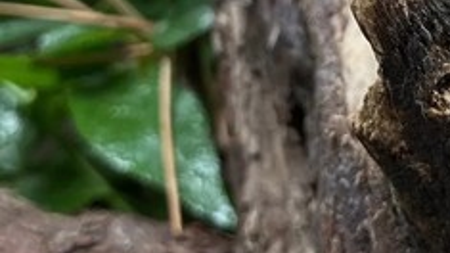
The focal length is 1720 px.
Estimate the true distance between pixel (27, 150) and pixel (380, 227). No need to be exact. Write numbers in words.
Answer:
three inches
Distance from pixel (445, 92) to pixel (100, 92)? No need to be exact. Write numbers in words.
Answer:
three inches
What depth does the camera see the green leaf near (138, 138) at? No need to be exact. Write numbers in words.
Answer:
nine inches
